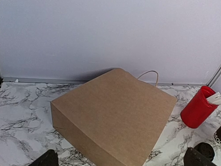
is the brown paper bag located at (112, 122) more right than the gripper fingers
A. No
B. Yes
A
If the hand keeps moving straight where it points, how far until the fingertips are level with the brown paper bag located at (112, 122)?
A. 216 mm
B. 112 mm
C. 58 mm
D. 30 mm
A
